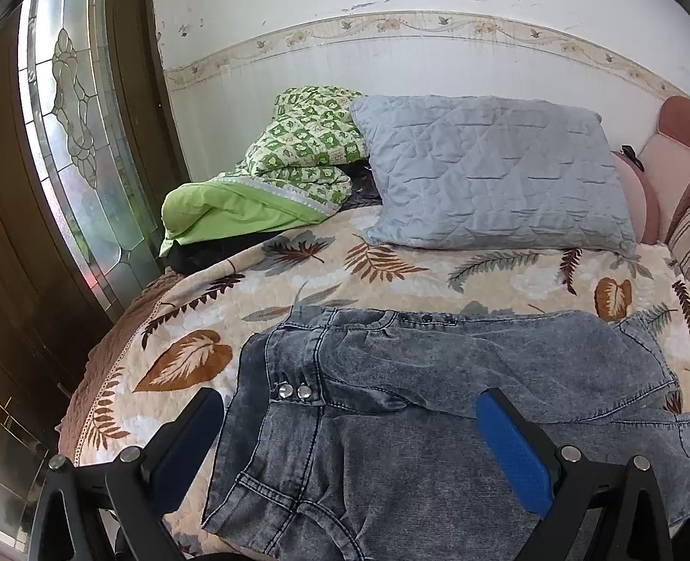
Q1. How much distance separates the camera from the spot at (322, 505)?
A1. approximately 20.3 cm

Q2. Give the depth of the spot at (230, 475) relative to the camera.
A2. approximately 23.8 cm

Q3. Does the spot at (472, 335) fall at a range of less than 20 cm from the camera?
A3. no

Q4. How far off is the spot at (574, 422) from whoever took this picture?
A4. approximately 23.6 cm

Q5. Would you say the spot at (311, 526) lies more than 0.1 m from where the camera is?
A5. yes

